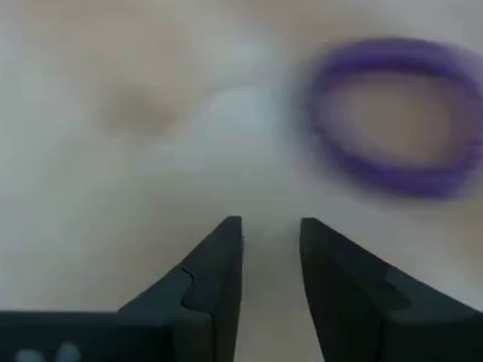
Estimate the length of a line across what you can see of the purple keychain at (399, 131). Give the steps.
Actual size ≈ 4.7 cm
Endpoints: (392, 192), (411, 39)
Apparent size = sqrt((411 - 392)^2 + (192 - 39)^2) = 154 px
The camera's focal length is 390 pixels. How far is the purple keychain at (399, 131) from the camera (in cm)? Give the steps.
Distance = focal length * actual size / apparent size = 390 * 4.7 / 154 = 11.9 cm
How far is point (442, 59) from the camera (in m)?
0.117
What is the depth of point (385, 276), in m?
0.071
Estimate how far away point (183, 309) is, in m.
0.059
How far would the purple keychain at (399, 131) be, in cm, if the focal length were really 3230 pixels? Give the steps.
Distance = focal length * actual size / apparent size = 3230 * 4.7 / 154 = 98.6 cm
